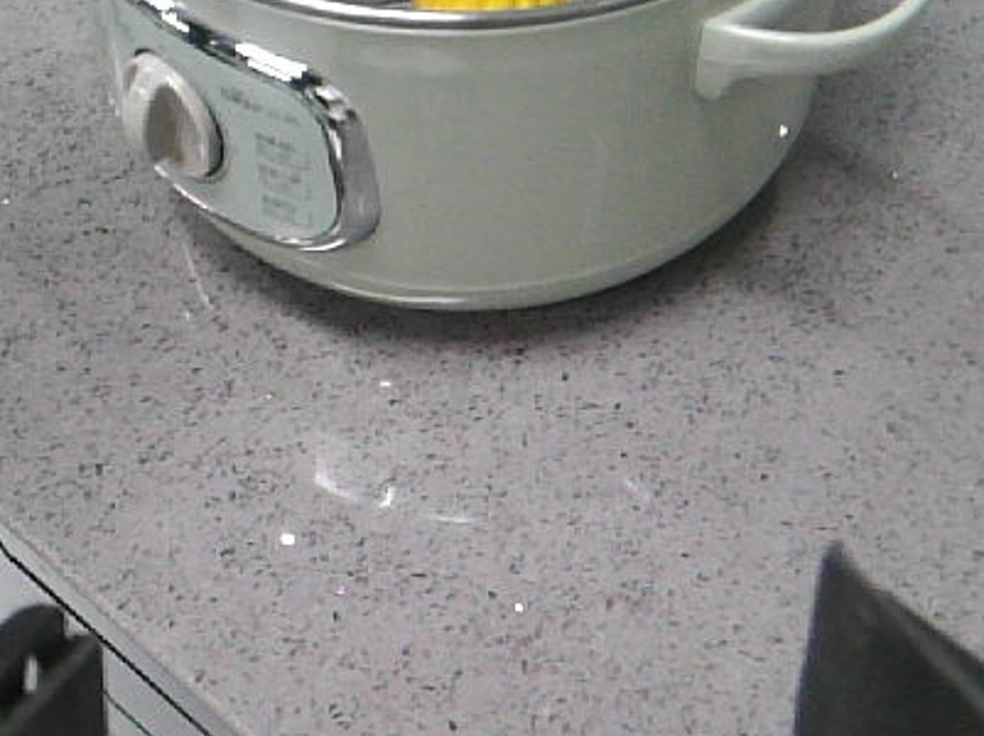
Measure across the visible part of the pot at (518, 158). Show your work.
True span ≈ 21.9 cm
Edge pixels: (119, 103), (910, 24)
Span in pixels = √((910 - 119)² + (103 - 24)²) = 795 px
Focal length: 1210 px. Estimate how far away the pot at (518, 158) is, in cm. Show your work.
Depth = focal length · true span / span in pixels = 1210 · 21.9 / 795 = 33.3 cm
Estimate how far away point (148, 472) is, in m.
0.38
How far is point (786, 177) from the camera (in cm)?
44.5
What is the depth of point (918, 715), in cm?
9.0
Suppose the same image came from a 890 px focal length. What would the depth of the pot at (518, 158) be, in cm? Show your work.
Depth = focal length · true span / span in pixels = 890 · 21.9 / 795 = 24.5 cm
